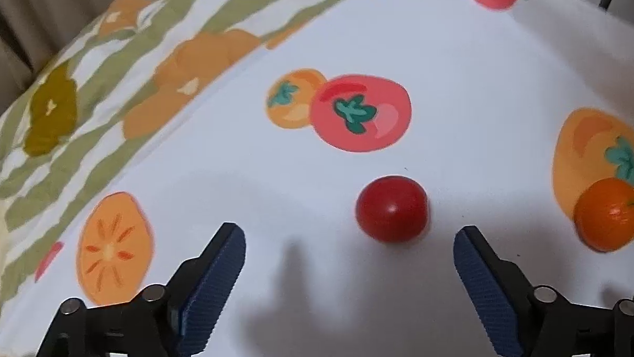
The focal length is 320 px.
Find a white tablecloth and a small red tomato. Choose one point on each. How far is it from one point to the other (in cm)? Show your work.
White tablecloth: at (458, 58), depth: about 20.6 cm
Small red tomato: at (392, 209), depth: about 13.5 cm
Offset in the image plane: about 10.2 cm
Depth offset = 20.6 - 13.5 = 7.1 cm
Straight-line distance = sqrt(offset in the image plane^2 + depth offset^2) = sqrt(10.2^2 + 7.1^2) = 12.4 cm
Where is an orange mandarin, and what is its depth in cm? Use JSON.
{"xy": [611, 214], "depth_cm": 11.1}
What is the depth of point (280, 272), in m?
0.150
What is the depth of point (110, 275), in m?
0.156
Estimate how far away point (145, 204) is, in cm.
18.1
